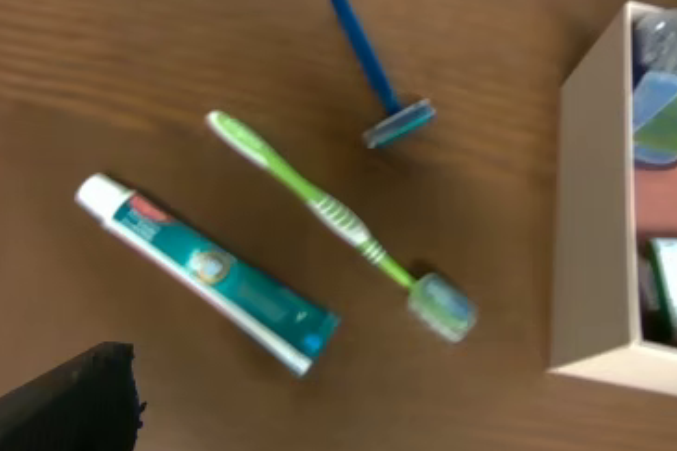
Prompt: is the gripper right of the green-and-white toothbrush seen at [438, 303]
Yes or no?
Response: No

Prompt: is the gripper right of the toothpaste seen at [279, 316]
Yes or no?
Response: Yes

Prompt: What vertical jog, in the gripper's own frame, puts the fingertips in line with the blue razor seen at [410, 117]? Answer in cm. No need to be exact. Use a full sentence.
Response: In gripper coordinates, the vertical correction needed to align with the blue razor seen at [410, 117] is 7 centimetres down.

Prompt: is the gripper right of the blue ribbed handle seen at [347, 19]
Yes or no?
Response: Yes

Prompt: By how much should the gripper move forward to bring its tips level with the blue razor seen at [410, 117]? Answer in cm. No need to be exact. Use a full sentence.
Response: Counting only the direction the gripper points, the blue razor seen at [410, 117] is ahead of the jaw tips by 27 centimetres.

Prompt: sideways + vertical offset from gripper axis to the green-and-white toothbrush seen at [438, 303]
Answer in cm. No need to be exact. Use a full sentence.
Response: The alignment correction needed for the green-and-white toothbrush seen at [438, 303] in the end effector's frame is 1 centimetre right and 13 centimetres down.

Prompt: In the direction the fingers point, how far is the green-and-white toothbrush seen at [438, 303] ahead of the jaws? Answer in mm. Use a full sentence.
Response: Projected onto the approach axis, the distance from the fingertips to the green-and-white toothbrush seen at [438, 303] comes to 175 millimetres.

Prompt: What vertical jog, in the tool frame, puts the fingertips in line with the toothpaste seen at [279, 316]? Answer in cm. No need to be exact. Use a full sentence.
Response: The gripper's vertical error to the toothpaste seen at [279, 316], expressed in its own frame, is 13 centimetres down.

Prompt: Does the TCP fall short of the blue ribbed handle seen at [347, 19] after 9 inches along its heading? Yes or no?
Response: Yes

